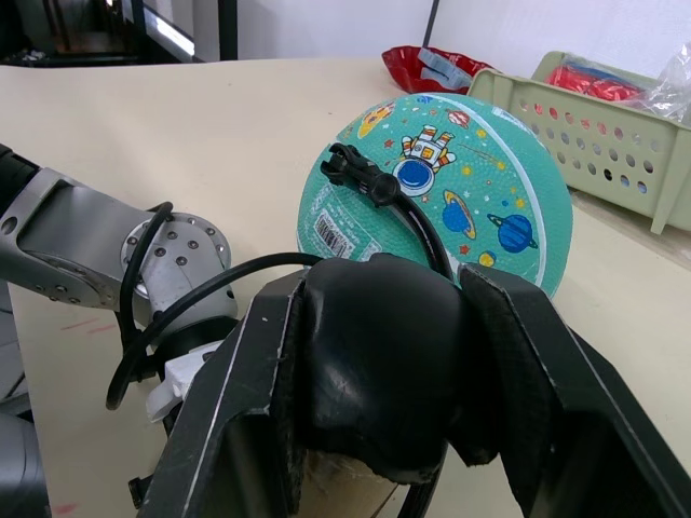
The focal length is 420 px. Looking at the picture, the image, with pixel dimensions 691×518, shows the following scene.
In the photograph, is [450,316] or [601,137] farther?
[601,137]

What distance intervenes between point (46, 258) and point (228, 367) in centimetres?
19.4

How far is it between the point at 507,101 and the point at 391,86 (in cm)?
28.8

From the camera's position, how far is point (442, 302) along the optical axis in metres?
0.08

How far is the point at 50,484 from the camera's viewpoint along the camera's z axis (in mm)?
204

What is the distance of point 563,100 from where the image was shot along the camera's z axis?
1.584 ft

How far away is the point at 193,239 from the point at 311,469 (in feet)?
0.61

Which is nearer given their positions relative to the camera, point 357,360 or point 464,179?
point 357,360

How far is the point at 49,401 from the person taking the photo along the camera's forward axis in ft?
0.77

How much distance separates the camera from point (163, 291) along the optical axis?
21.5 centimetres

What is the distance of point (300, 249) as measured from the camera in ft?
0.88

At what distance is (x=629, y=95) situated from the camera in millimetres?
566

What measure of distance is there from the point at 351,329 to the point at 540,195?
18.9cm

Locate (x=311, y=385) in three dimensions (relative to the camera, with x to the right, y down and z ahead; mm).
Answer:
(-6, 21, 68)

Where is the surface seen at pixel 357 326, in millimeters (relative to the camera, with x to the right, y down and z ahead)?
(2, 12, 72)

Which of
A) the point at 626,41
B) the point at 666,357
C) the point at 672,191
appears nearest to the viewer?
the point at 666,357

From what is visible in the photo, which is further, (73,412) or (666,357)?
(666,357)

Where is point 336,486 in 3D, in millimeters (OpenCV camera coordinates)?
(-2, 43, 77)

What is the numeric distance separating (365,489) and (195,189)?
0.38 metres

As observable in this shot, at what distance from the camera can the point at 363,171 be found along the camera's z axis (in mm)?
204

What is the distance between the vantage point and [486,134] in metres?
0.23

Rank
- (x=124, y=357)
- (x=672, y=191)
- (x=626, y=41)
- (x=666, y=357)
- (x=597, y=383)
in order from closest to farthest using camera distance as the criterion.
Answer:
1. (x=597, y=383)
2. (x=124, y=357)
3. (x=666, y=357)
4. (x=672, y=191)
5. (x=626, y=41)
